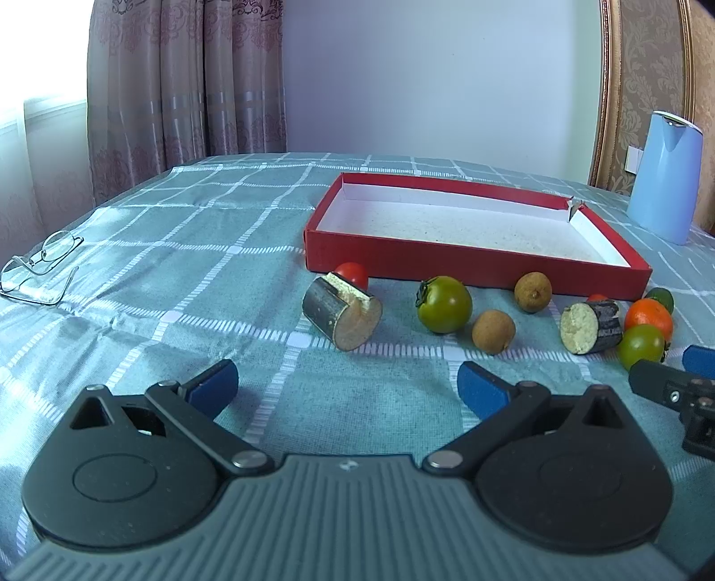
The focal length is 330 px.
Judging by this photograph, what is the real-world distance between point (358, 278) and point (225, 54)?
1.050 m

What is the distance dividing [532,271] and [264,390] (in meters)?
0.201

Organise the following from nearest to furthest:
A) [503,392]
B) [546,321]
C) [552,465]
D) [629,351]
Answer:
1. [552,465]
2. [503,392]
3. [629,351]
4. [546,321]

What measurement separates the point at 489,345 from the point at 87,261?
36.7 centimetres

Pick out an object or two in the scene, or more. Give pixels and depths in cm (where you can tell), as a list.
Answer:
- green tomato (445, 304): 18.6 cm
- red cherry tomato (353, 273)
- shallow red box (473, 264): 22.8 cm

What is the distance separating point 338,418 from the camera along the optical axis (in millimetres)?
140

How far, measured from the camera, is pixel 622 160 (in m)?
0.765

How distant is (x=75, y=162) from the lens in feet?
1.921

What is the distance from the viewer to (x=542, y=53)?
79.3 cm

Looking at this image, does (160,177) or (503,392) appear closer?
(503,392)

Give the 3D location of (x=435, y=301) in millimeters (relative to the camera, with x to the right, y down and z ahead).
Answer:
(49, 10, 187)

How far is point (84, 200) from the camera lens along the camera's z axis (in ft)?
2.102

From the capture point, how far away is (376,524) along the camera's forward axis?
1.73 inches

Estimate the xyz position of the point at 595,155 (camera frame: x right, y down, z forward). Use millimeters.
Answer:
(805, -418, 806)

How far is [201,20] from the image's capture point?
2.397 feet

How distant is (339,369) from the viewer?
0.170m

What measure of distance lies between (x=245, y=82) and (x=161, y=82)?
1.391ft

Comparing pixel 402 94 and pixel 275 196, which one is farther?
pixel 402 94
